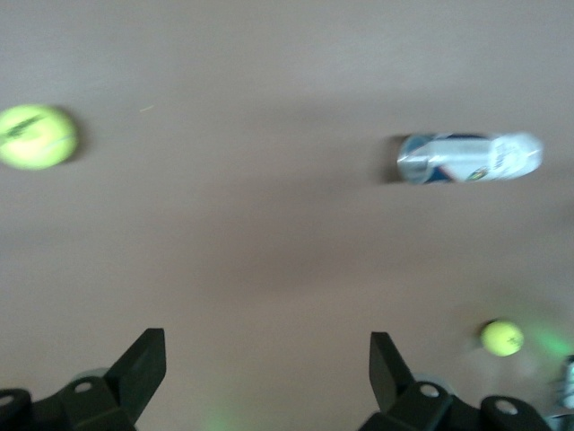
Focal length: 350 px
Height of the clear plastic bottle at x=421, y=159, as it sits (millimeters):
70
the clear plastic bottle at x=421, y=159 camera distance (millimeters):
512
